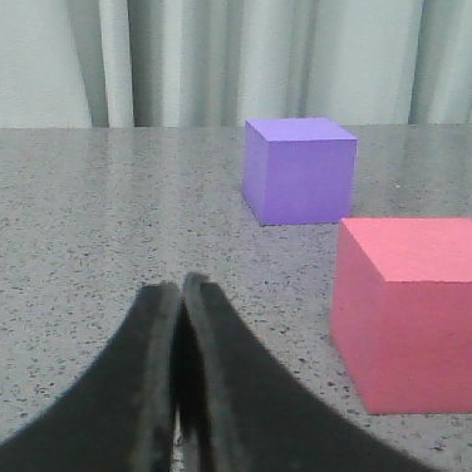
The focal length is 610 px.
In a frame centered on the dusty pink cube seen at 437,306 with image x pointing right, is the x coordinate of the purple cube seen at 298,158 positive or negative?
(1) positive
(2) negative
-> 2
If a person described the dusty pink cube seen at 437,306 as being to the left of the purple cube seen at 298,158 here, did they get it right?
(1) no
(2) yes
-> 1
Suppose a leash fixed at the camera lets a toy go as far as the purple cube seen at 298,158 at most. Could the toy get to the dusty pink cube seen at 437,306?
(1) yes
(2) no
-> 1
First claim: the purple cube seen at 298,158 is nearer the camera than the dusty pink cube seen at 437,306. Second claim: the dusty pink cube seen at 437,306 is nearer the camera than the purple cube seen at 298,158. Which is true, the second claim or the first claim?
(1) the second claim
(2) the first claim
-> 1
